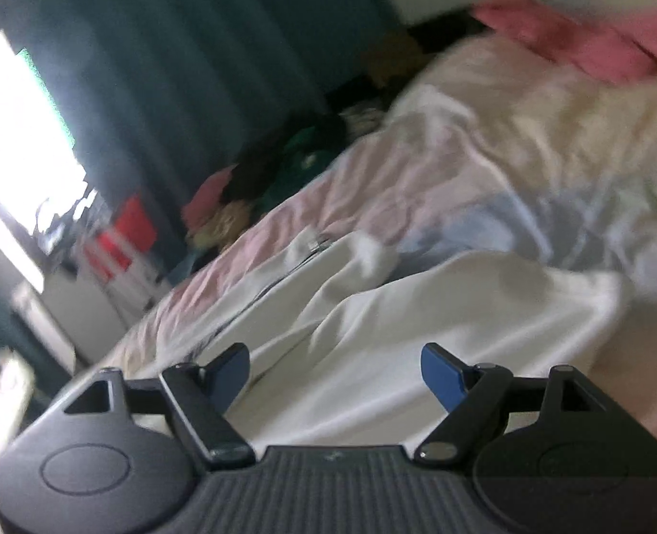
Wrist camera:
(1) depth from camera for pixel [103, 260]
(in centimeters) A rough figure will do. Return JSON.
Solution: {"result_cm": 102}
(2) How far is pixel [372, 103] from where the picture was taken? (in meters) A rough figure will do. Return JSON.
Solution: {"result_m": 1.28}
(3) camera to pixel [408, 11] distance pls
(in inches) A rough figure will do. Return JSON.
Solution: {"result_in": 53}
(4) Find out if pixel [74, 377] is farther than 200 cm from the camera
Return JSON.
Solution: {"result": false}
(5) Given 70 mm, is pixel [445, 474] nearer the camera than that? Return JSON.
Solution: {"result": true}
